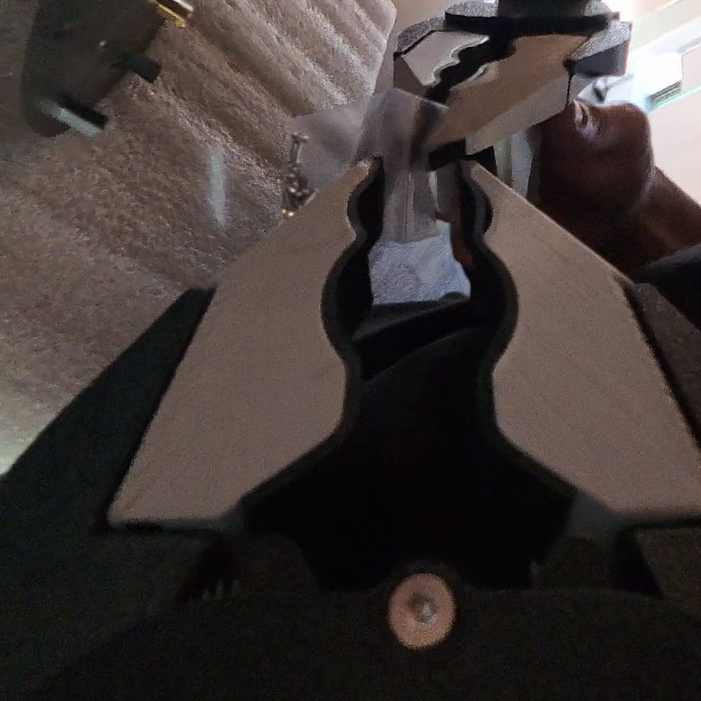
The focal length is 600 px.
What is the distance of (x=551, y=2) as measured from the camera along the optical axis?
229mm

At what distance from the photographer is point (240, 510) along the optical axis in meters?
0.070

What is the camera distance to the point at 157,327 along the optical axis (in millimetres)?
92

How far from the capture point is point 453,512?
213 mm

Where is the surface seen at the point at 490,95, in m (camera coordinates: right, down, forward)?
(0.041, -0.075, 0.159)

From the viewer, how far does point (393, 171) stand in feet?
0.483

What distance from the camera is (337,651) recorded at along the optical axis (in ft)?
0.184

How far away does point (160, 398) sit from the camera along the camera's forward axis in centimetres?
8.2

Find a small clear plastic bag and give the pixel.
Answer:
(408, 263)

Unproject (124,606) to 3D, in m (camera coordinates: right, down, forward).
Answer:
(-0.020, 0.022, 0.065)

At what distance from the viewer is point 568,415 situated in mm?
74
